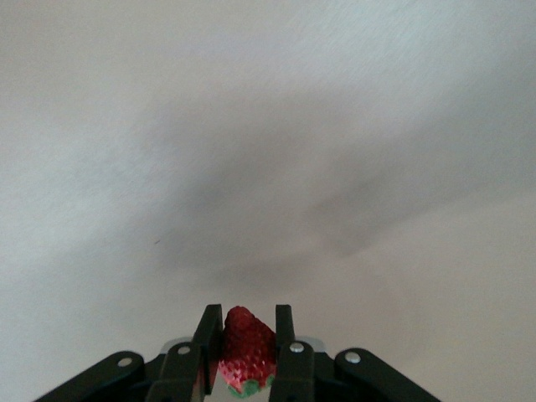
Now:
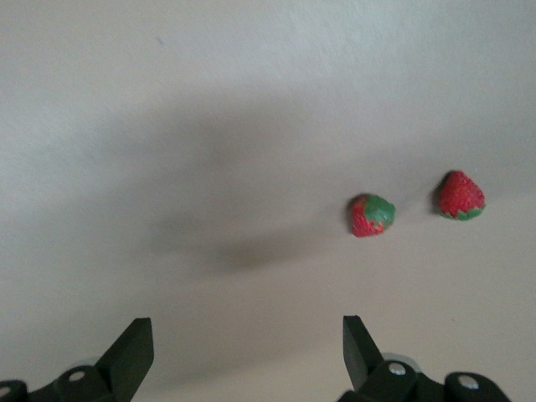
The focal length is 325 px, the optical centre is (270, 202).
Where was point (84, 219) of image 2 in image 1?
[340, 235]
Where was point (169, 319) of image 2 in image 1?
[432, 341]
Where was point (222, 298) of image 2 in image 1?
[504, 310]
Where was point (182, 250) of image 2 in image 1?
[458, 257]
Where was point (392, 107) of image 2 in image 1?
out of view
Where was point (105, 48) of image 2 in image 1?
[386, 22]
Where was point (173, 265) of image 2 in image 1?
[445, 276]
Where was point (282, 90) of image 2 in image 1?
out of view
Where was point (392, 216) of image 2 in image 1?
out of view
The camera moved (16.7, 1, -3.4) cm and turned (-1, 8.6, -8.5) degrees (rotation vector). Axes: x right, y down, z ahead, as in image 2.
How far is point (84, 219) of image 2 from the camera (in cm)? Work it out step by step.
In image 1: (340, 235)
Lens distortion: small
Without the rotation = (340, 235) rotated by (1, -8.6, 8.5) degrees = (285, 235)
Disparity in x = 285 - 84 = 201 px
Pixels from centre = 285 - 270 = 15 px
Depth = (focal length · move right - pixels from centre · move ahead) / disparity = (325 · 16.7 - 15 · (-3.4)) / 201 = (5427.5 - (-51)) / 201 = 5478.5 / 201 = 27.3 cm
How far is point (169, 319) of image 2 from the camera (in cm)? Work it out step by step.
In image 1: (432, 341)
Lens distortion: small
Without the rotation = (432, 341) rotated by (1, -8.6, 8.5) degrees = (354, 344)
Disparity in x = 354 - 169 = 185 px
Pixels from centre = 354 - 270 = 84 px
Depth = (focal length · move right - pixels from centre · move ahead) / disparity = (325 · 16.7 - 84 · (-3.4)) / 185 = (5427.5 - (-285.6)) / 185 = 5713.1 / 185 = 30.9 cm
